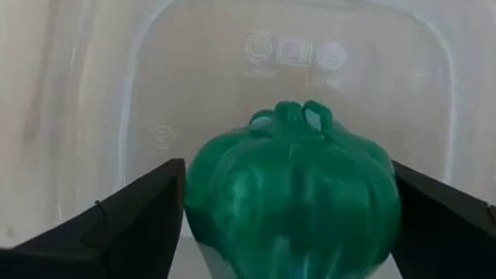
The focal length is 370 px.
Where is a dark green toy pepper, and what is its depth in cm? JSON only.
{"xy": [291, 198], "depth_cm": 7.4}
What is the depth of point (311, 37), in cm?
11.5
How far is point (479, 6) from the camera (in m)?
0.111
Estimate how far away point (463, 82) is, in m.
0.113
